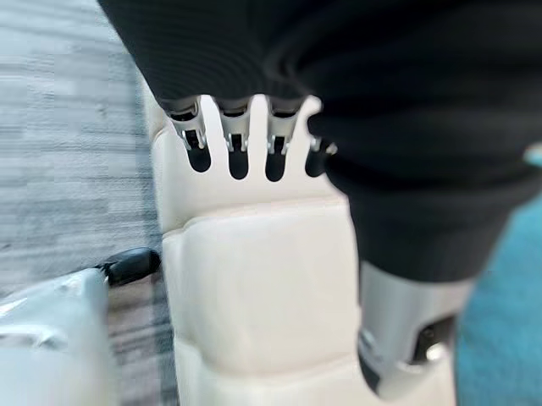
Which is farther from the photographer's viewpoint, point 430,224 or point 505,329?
point 505,329

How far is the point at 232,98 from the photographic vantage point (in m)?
0.08

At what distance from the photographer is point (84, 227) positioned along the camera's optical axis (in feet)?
2.01

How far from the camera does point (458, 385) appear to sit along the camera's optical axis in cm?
38.2

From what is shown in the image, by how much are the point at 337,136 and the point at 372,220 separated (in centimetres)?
1.9

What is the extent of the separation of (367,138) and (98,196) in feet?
2.40

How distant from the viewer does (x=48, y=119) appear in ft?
2.03

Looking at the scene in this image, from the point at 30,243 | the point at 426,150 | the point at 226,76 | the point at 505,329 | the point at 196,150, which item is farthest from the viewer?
the point at 30,243

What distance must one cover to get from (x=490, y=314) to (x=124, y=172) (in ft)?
2.52

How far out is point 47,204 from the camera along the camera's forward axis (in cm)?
59.7

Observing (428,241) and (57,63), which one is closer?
(428,241)

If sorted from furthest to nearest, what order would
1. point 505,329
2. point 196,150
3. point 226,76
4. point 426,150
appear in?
1. point 505,329
2. point 196,150
3. point 226,76
4. point 426,150

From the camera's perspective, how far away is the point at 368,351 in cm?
6.9

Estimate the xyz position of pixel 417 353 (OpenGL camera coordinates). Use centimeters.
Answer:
(3.2, -3.1, -6.1)

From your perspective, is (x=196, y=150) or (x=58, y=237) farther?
(x=58, y=237)

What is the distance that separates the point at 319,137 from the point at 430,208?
0.03 m

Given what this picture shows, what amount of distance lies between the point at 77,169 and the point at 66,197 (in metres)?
0.07

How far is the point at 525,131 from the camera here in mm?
41

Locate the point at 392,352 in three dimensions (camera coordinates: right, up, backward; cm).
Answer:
(2.8, -3.2, -6.4)

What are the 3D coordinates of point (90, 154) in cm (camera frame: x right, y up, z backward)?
(-44.7, 15.3, -63.8)

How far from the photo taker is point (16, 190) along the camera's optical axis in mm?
580

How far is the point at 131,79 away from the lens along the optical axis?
26.87 inches

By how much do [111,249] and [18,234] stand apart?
0.18 meters
